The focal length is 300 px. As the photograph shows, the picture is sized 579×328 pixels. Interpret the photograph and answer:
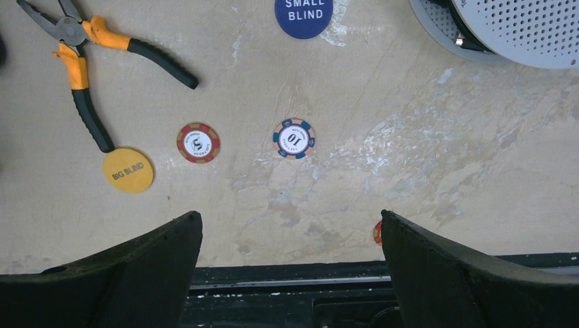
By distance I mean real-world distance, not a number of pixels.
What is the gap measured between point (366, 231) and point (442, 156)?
0.111 m

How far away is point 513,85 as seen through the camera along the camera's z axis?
0.271 meters

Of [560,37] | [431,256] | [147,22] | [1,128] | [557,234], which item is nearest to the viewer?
[431,256]

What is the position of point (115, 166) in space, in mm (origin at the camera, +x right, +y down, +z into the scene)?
(-175, -2, 287)

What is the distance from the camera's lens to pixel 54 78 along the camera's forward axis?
0.842 ft

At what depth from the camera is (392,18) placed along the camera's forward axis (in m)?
0.247

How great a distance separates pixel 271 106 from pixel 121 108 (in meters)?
0.137

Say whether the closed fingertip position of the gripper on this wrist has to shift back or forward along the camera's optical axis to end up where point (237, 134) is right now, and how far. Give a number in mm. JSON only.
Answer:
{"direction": "forward", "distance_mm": 133}

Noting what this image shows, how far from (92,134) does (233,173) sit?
131 millimetres

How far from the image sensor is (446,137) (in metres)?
0.288

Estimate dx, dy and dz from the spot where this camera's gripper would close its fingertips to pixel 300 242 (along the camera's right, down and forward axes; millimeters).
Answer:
(8, 57, 184)

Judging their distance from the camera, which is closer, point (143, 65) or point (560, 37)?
point (560, 37)

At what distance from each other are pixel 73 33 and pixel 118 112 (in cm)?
6.8

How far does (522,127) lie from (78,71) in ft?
1.334

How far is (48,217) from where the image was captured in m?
0.310

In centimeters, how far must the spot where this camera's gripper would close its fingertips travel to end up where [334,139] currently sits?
15.3

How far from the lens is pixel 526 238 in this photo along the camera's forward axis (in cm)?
33.9

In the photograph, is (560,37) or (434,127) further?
(434,127)

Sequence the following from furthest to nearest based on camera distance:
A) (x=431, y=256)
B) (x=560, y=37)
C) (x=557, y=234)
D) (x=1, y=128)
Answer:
1. (x=557, y=234)
2. (x=1, y=128)
3. (x=560, y=37)
4. (x=431, y=256)

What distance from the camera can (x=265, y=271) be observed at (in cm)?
34.6

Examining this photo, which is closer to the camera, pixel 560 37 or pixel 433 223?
pixel 560 37

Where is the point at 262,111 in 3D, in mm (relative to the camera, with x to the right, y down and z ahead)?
(-30, -52, 274)

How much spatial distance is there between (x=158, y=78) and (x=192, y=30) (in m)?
0.052

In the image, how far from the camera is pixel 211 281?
1.146ft

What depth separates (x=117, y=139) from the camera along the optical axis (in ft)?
0.916

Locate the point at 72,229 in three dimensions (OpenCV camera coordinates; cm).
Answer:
(-24.1, 6.6, 31.6)

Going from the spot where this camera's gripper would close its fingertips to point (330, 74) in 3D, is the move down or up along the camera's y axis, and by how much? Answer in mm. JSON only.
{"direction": "up", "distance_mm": 109}
